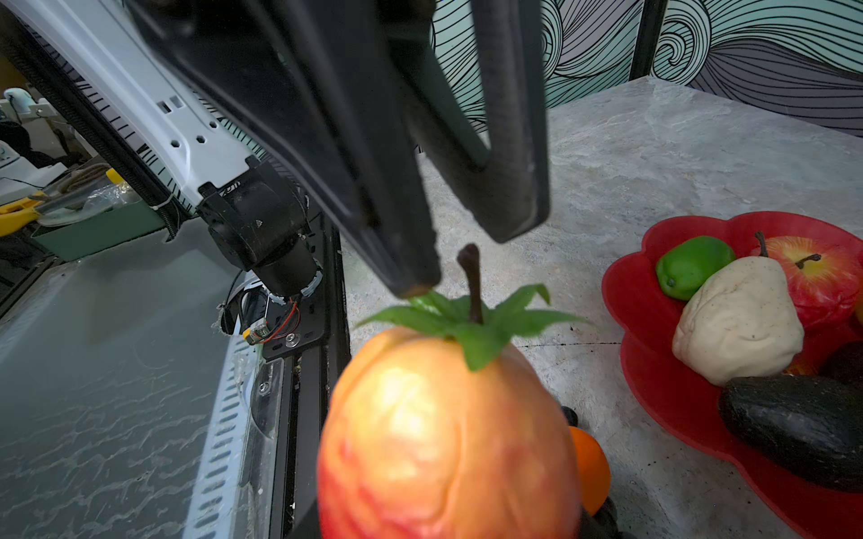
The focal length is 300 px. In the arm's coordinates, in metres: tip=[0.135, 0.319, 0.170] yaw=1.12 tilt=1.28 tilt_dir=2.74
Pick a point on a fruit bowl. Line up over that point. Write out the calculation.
Fruit bowl: at (678, 397)
Spot straight below the gripper: (440, 438)
Offset right in the image: about 0.151 m
Offset up in the image: about 0.061 m
Image right, in the arm's axes = (cos(yaw), sin(yaw)) = (cos(1.12), sin(1.12)) = (0.436, 0.900)
Image up, in the arm's axes = (-sin(yaw), cos(yaw)) = (-0.900, 0.436)
Move = offset right * image right + offset up * image up = 0.151 * (0.436, 0.900) + 0.061 * (-0.900, 0.436) = (0.011, 0.162) m
Goal = tip + move = (0.135, 0.319) + (0.011, 0.162) = (0.146, 0.481) m
Distance to move = sqrt(0.011^2 + 0.162^2) = 0.162 m
Lined up before the move (within 0.02 m)? 0.162 >= 0.02, so no
